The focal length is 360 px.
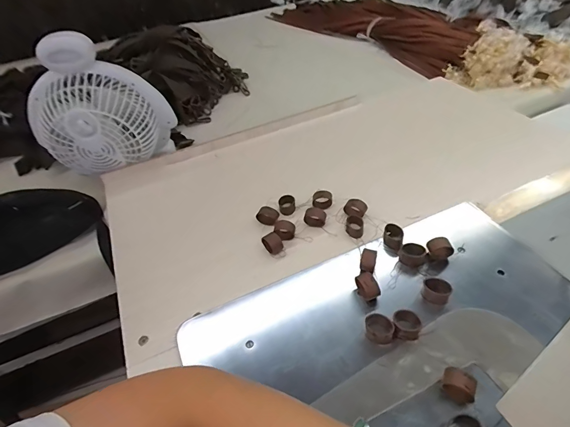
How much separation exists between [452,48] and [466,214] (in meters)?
0.746

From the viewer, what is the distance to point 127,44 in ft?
3.062

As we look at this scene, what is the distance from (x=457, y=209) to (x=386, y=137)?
0.755 feet

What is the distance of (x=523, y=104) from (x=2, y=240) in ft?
3.805

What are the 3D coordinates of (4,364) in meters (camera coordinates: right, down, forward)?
(-0.552, 0.298, 0.708)

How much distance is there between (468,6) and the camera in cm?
134.4

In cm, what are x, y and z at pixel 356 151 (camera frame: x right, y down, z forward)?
(13.2, -11.4, 66.4)

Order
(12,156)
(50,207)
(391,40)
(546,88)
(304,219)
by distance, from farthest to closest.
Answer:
(391,40) > (546,88) > (12,156) > (50,207) > (304,219)

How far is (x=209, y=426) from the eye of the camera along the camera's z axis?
27.3 centimetres

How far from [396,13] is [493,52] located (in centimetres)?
47.8

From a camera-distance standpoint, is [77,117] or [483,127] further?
[483,127]

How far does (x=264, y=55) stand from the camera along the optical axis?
1.215 meters

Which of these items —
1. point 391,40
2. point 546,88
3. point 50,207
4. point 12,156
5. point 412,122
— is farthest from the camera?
point 391,40

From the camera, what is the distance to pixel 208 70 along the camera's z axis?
96.5 cm

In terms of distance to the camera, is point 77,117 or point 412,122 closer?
point 77,117

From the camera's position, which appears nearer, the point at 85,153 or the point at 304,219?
the point at 304,219

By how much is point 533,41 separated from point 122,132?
41.82 inches

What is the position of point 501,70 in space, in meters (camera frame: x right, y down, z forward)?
(0.561, -0.371, 0.929)

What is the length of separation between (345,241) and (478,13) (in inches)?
47.69

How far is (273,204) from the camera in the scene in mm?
556

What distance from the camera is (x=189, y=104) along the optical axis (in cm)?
89.9

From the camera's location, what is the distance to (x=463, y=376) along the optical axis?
340mm

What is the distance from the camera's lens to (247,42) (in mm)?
1308
